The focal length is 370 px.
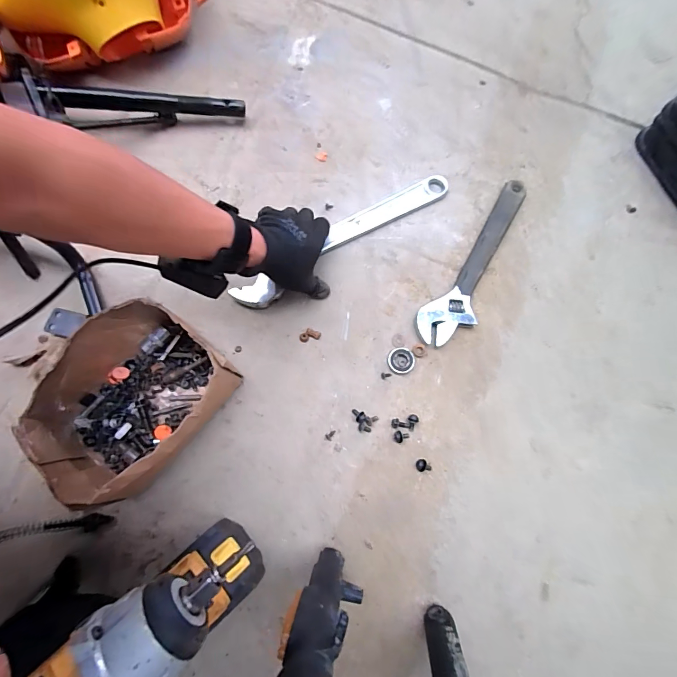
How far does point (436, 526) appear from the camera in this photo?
1.474ft

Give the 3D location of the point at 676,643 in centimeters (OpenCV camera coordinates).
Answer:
(38.4, 34.6, 42.2)

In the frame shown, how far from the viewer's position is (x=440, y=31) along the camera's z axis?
657mm

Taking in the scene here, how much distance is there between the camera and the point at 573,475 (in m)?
0.465

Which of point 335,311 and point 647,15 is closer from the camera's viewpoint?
point 335,311

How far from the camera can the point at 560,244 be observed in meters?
0.556

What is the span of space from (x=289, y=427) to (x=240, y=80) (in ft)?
1.868

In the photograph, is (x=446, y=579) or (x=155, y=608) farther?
(x=446, y=579)

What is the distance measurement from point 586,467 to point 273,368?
0.418m

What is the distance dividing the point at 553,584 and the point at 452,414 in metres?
0.221

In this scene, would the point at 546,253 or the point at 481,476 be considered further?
the point at 546,253

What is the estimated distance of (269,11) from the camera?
654mm

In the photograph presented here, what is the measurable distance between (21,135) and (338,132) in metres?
0.471

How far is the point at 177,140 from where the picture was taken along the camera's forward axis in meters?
0.586

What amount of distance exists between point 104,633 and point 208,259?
29.5 centimetres

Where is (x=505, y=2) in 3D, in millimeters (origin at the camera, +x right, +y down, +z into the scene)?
(299, -603, 667)

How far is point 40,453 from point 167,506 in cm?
14.9

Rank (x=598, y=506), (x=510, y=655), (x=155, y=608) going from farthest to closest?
(x=598, y=506)
(x=510, y=655)
(x=155, y=608)

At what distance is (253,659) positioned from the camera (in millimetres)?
410

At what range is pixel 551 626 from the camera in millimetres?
425

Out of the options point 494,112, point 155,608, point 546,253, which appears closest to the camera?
point 155,608

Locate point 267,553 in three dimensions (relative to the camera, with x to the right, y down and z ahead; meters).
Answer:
(-0.084, 0.253, 0.439)

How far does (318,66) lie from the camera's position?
0.628 m
